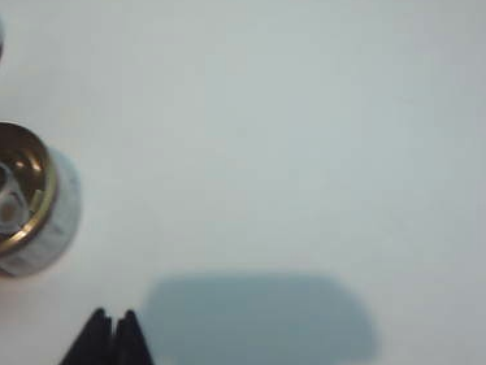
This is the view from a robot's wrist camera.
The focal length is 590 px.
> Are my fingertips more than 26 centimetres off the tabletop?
no
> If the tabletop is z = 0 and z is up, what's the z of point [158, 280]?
about 0.0 centimetres
